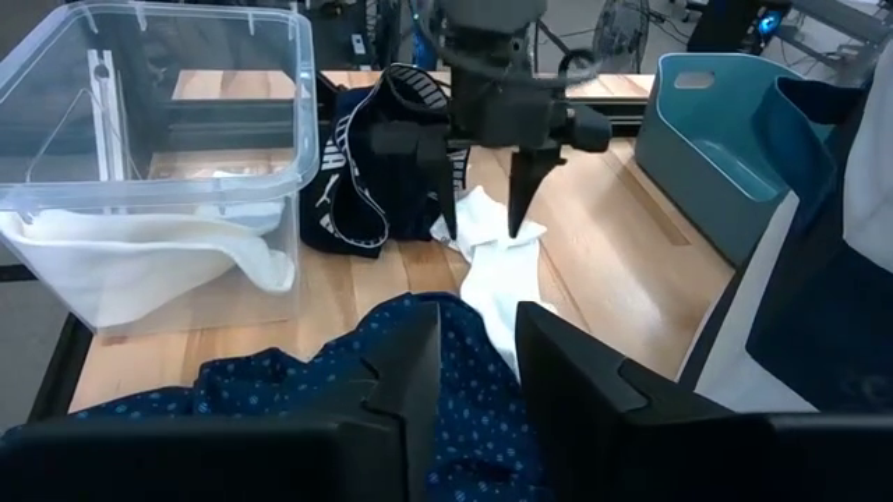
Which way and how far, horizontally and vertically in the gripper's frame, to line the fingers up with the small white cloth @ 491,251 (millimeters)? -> The gripper should go 33 mm to the right and 96 mm down.
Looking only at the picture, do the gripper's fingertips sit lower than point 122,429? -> No.
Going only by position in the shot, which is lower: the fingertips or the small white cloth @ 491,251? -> The fingertips are lower in the shot.
